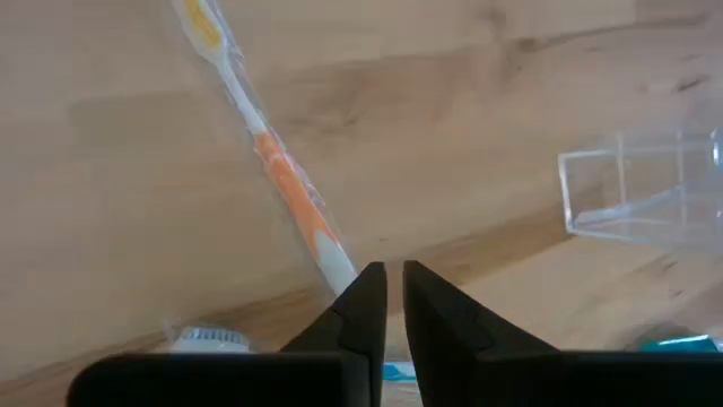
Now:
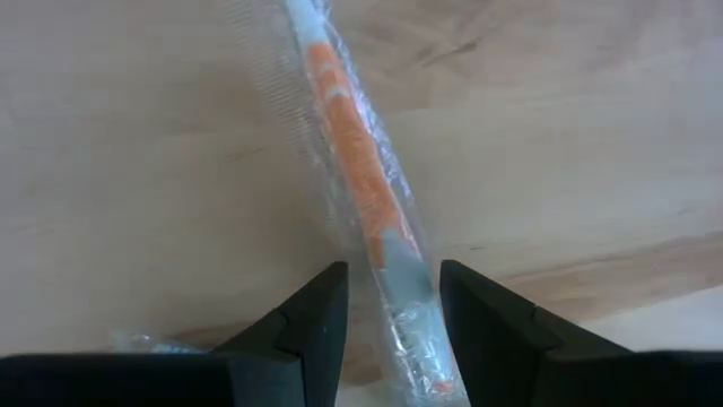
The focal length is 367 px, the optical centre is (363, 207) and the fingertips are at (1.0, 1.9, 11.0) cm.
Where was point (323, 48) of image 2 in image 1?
[266, 135]
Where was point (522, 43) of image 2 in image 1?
[384, 116]
